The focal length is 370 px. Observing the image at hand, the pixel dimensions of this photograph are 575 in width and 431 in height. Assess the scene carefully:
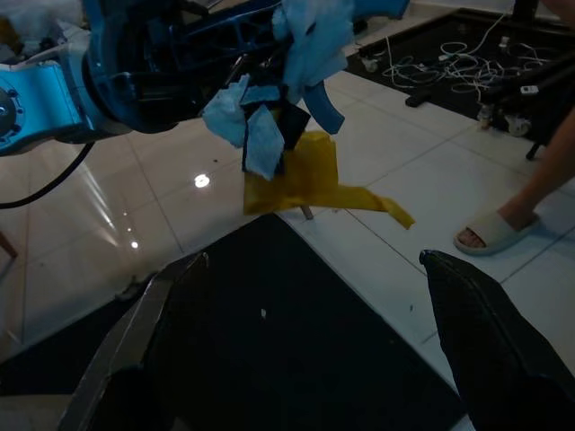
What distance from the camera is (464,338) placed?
0.271 feet

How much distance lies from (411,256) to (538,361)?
0.91 metres

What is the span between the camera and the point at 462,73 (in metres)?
1.51

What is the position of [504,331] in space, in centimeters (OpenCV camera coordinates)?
(4.3, 2.4, 7.1)

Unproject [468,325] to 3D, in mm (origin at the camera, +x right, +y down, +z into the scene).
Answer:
(40, 25, 81)

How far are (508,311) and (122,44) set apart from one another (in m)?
0.17

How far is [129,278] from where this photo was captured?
104.9 centimetres

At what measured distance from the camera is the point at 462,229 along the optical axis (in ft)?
3.16

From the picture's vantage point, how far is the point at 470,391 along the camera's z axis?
8.1 centimetres

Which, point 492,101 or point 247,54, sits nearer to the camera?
point 247,54

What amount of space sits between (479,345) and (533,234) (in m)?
1.03

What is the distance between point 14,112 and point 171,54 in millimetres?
97

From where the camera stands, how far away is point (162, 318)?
74mm

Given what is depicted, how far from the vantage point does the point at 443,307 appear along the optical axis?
9.4 centimetres

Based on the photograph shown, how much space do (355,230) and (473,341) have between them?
36.69 inches

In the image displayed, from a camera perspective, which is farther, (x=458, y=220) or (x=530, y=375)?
(x=458, y=220)

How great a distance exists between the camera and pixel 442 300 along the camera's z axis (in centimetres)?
9.5

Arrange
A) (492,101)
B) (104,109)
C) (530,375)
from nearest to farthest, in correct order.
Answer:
(530,375), (104,109), (492,101)

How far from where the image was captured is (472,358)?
7.9 centimetres

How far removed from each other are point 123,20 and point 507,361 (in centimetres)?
18.2

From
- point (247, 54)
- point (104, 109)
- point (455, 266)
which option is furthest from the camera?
point (104, 109)

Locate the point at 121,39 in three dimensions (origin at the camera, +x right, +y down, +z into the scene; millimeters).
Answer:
(-73, -76, 161)

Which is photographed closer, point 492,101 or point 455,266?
point 455,266
